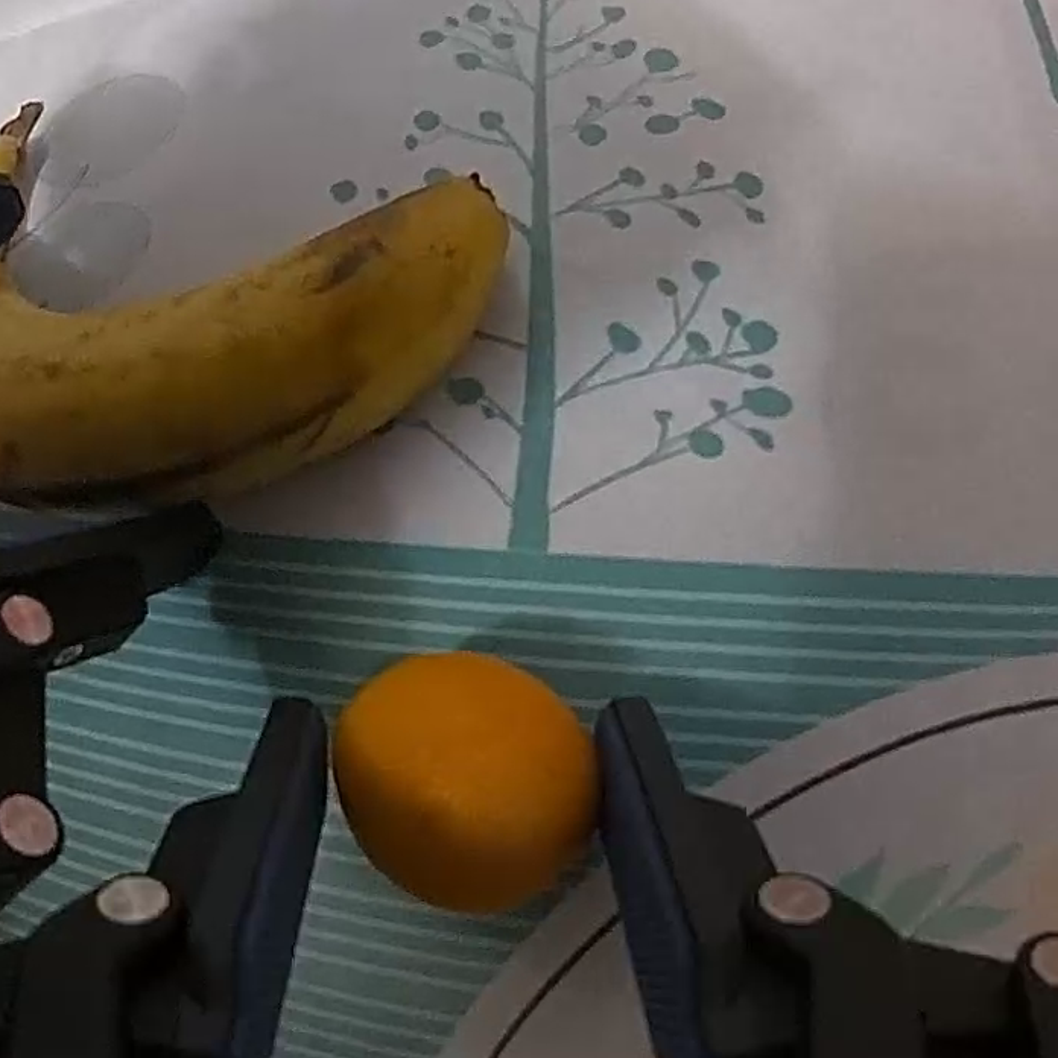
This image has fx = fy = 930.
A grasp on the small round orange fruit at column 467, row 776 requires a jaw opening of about 0.034 meters.
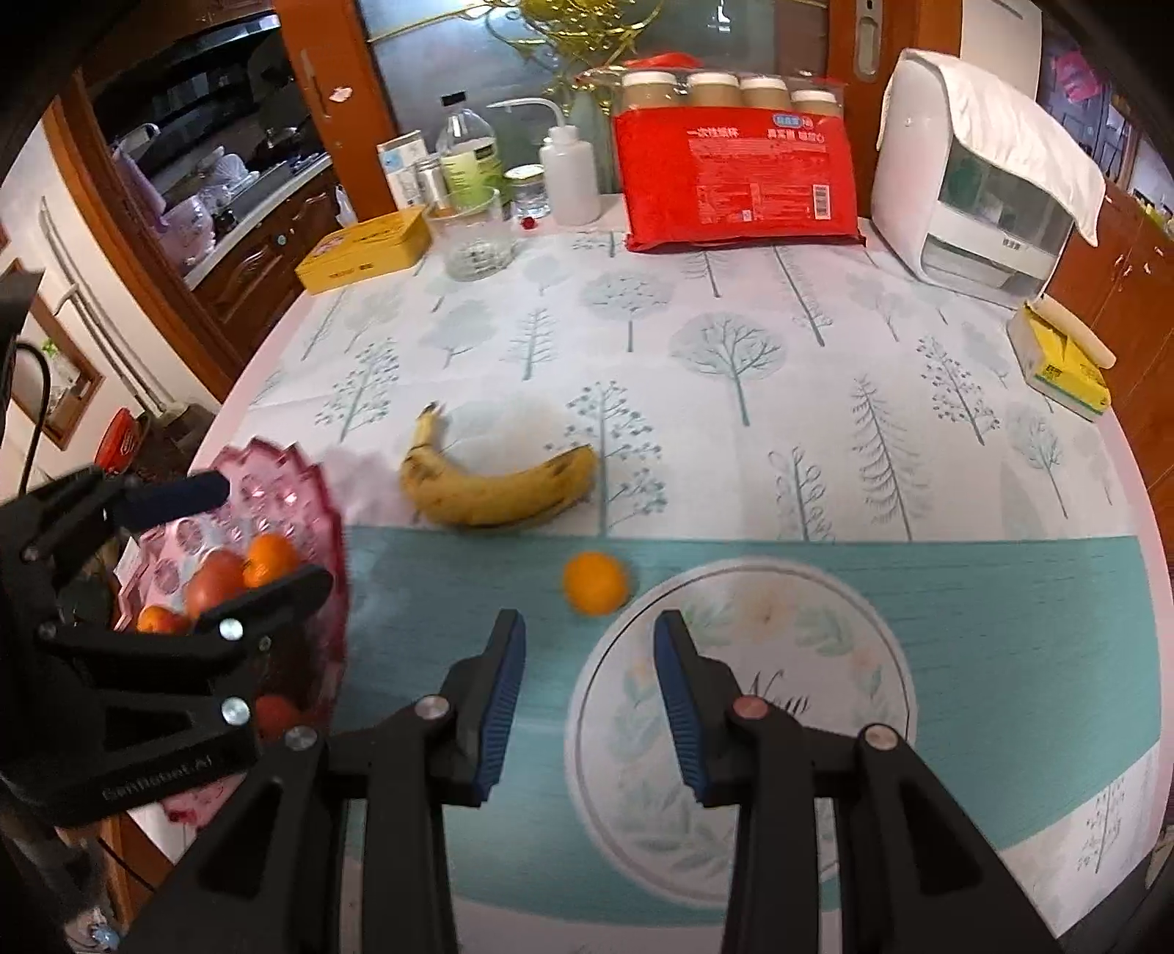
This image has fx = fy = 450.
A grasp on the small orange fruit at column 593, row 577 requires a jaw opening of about 0.035 meters.
